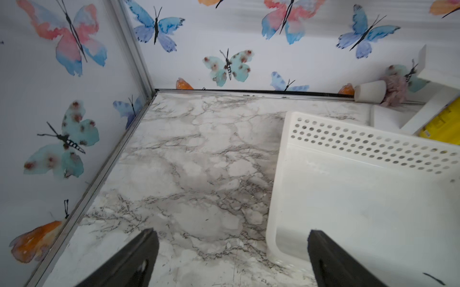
would 28 centimetres of forward travel leave the gripper short of the perforated white basket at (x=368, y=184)
Nope.
Which direction, left or right, aligns the end effector with the perforated white basket?
Right.
